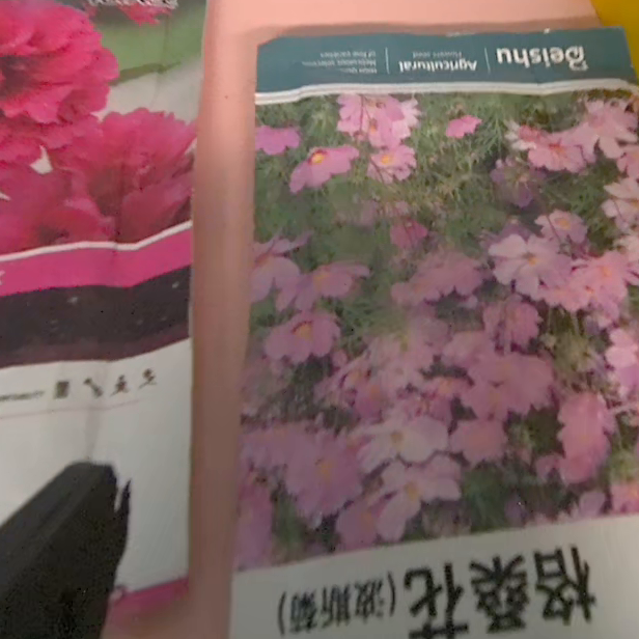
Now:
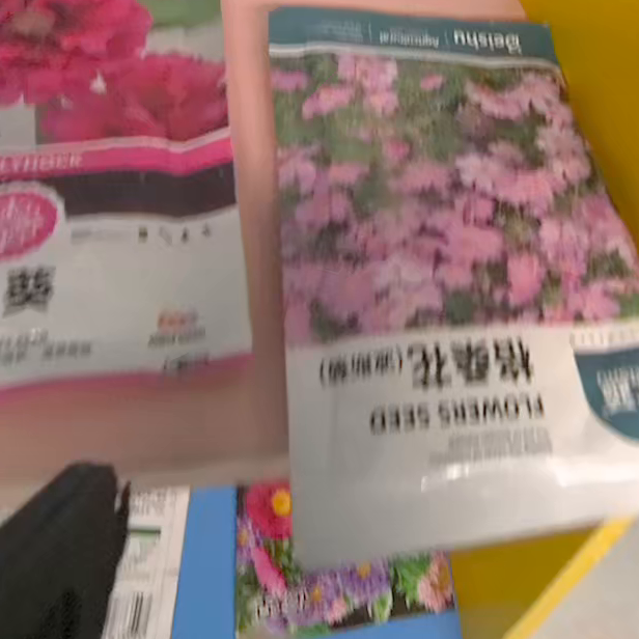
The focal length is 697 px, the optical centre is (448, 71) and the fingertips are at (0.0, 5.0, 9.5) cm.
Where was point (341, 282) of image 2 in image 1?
[318, 459]
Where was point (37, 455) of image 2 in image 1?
out of view
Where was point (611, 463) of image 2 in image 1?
out of view
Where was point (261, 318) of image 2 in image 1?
[204, 522]
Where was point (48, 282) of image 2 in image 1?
out of view
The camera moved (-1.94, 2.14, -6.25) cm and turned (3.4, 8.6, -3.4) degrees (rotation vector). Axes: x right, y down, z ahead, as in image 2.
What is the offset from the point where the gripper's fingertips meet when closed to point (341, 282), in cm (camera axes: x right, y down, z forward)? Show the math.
Match in image 1: (318, 459)
Lens distortion: small
With the camera's turn undone = (318, 459) rotated by (-3.4, -8.6, 3.4) degrees = (172, 522)
Shift in y = 522 - 282 = 240 px
Pixels from centre = 522 - 71 = 451 px
Depth = (focal length · move down - pixels from centre · move ahead) / shift = (697 · 2.14 - 451 · (-6.25)) / 240 = (1491.58 - (-2818.75)) / 240 = 4310.33 / 240 = 18.0 cm
Right of the camera ≈ -2.8 cm
Down from the camera ≈ 5.1 cm
From the fingertips = (right, down, depth) - fingertips = (-2.8, 5.1, 18.0) - (0.0, 5.0, 9.5) = (-2.8, 0.1, 8.5) cm
If I closed now, would that point be between the fingertips? no
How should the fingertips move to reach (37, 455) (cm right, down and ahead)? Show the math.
Match in image 1: out of view, so can't triangulate
Depth by eye ≈ 14.6 cm
Right of the camera ≈ -8.6 cm
Down from the camera ≈ 7.5 cm
From the fingertips = (right, down, depth) - fingertips = (-8.6, 7.5, 14.6) - (0.0, 5.0, 9.5) = (-8.6, 2.5, 5.1) cm
If I closed now, would that point be between the fingertips? no
